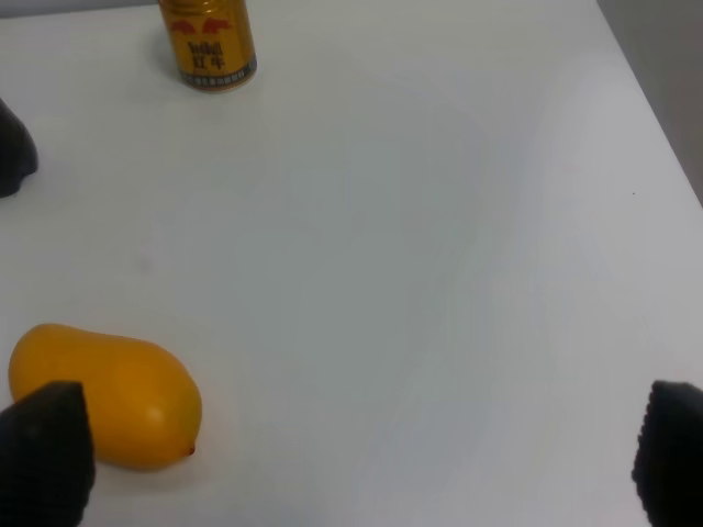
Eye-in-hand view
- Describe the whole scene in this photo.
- A pale, mostly empty tabletop is seen from above, with a yellow-orange, mango-like fruit at the lower left and a gold can with red markings near the top left. Dark gripper fingers show at the lower left and lower right edges. Another dark object is partly visible at the left edge.
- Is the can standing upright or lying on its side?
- The can is standing upright.
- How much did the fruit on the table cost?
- The photo can't show that.
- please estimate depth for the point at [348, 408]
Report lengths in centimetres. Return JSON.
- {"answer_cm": 39.2}
